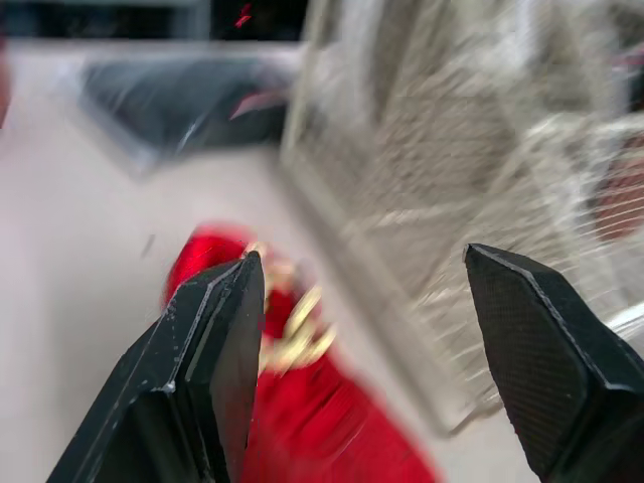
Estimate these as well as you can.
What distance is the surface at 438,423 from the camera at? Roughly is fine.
Estimated at 20 centimeters.

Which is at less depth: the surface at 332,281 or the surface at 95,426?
Closer: the surface at 95,426

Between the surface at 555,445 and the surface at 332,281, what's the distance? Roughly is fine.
I get 19 centimeters.

